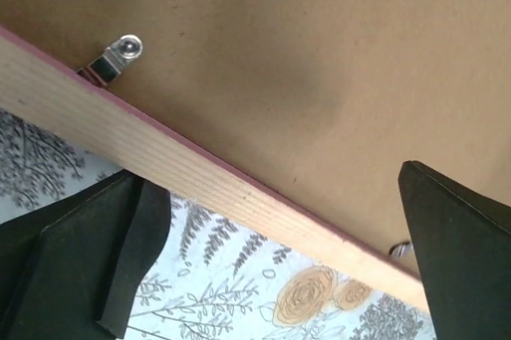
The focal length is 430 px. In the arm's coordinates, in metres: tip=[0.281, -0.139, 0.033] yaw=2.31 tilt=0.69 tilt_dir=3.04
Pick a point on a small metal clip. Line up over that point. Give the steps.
Small metal clip: pixel (122, 53)
Going straight down, the gripper lands at: (243, 134)
Gap right in the picture ≈ -0.041 m
Gap up in the picture ≈ 0.040 m
Picture right, in the arm's axes = (cos(yaw), sin(yaw)) = (cos(2.31), sin(2.31)) = (-0.674, 0.739)
Picture up, in the arm's axes = (-sin(yaw), cos(yaw)) = (-0.739, -0.674)
Move = gap right × picture right + gap up × picture up = -0.041 × (-0.674, 0.739) + 0.040 × (-0.739, -0.674) = (-0.002, -0.057) m
Target = tip + move = (0.281, -0.139) + (-0.002, -0.057) = (0.279, -0.196) m
Length of the move = √((-0.002)² + (-0.057)²) = 0.057 m
Lined up to begin with (within 0.02 m)? 0.057 ≥ 0.02, so no
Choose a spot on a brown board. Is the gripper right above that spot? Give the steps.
Brown board: pixel (385, 17)
Going straight down, the gripper lands at: (243, 134)
Gap right in the picture ≈ 0.070 m
Gap up in the picture ≈ 0.039 m
Picture right, in the arm's axes = (cos(yaw), sin(yaw)) = (cos(2.31), sin(2.31)) = (-0.674, 0.739)
Picture up, in the arm's axes = (-sin(yaw), cos(yaw)) = (-0.739, -0.674)
Move = gap right × picture right + gap up × picture up = 0.070 × (-0.674, 0.739) + 0.039 × (-0.739, -0.674) = (-0.076, 0.025) m
Target = tip + move = (0.281, -0.139) + (-0.076, 0.025) = (0.205, -0.114) m
Length of the move = √((-0.076)² + 0.025²) = 0.080 m
Lined up (within 0.02 m)? 0.080 ≥ 0.02, so no
